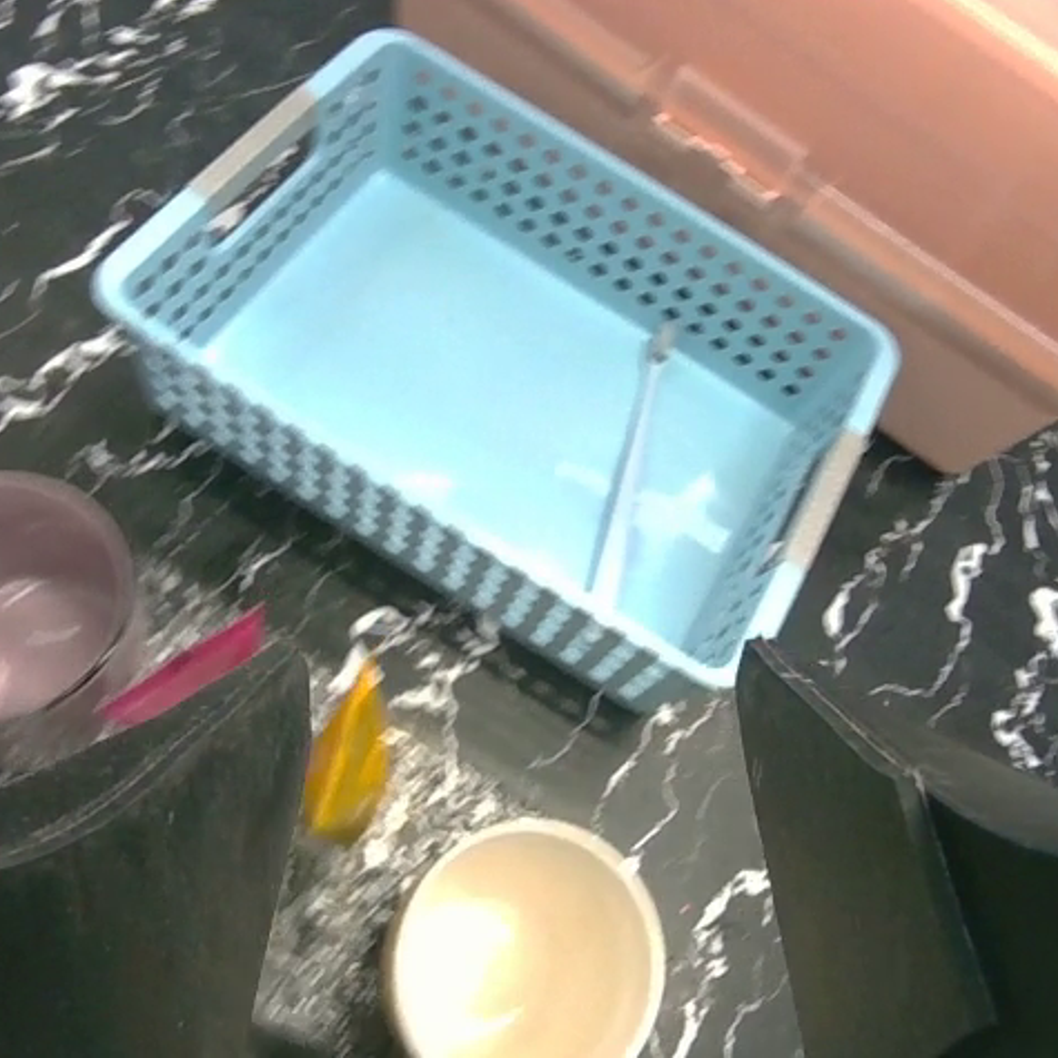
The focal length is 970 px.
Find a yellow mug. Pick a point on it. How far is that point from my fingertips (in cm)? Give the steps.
Where the fingertips would meet: pixel (487, 648), depth ≈ 14.9 cm
Yellow mug: pixel (526, 956), depth ≈ 29.2 cm
Ahead = object depth - fingertip depth = 29.2 - 14.9 = 14.3 cm
Right of the fingertips ≈ 0.4 cm
Down from the fingertips ≈ 11.1 cm
Total distance = √(ahead² + right² + down²) = √(14.3² + 0.4² + 11.1²) = 18.1 cm
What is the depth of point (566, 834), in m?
0.30
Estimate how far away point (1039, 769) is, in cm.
47.2
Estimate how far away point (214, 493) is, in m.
0.43
